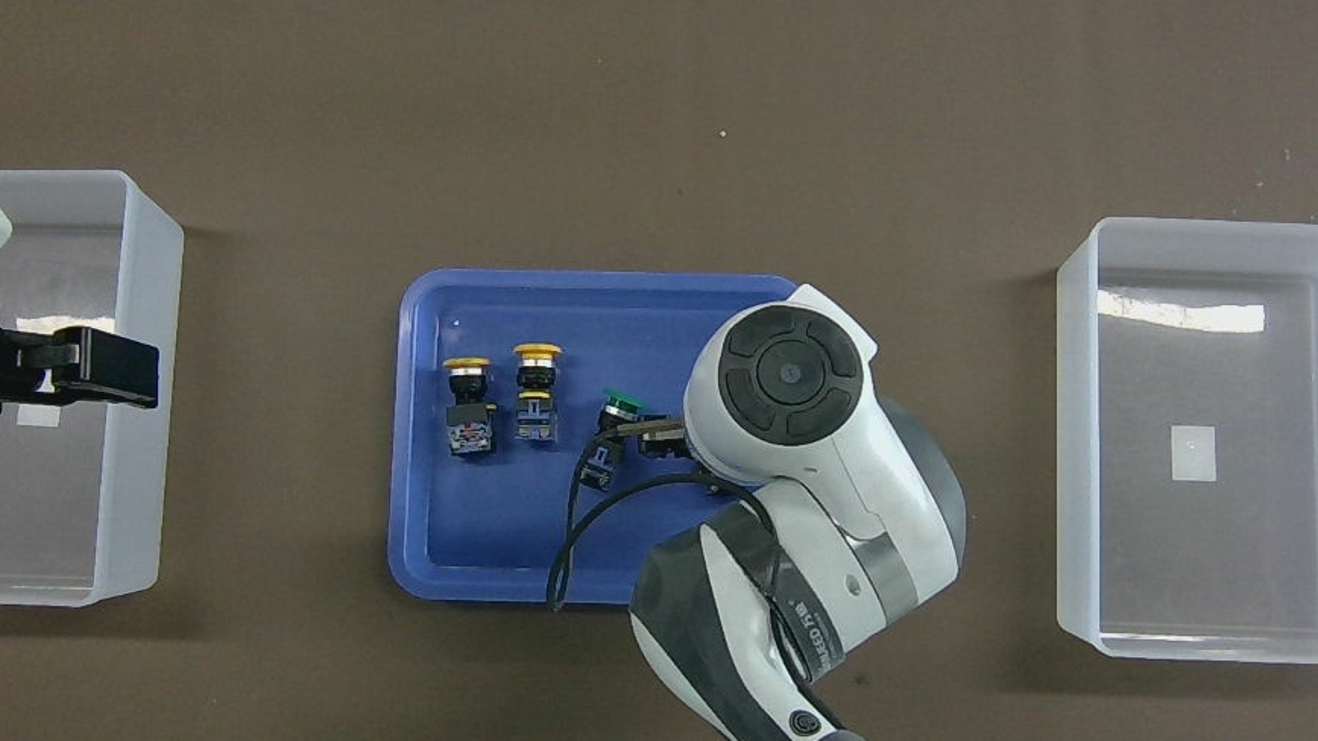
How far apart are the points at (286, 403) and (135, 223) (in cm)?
17.5
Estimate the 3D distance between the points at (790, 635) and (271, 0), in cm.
72.3
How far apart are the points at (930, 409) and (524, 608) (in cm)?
36.7
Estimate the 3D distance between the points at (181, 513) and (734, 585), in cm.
54.2
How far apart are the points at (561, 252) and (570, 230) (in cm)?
2.1
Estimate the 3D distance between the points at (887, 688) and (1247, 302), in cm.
43.8
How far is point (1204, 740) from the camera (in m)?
0.83
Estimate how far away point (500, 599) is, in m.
0.82
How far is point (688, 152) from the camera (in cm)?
88.1
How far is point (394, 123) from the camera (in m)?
0.89
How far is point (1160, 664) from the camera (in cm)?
83.8
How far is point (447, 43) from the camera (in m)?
0.89
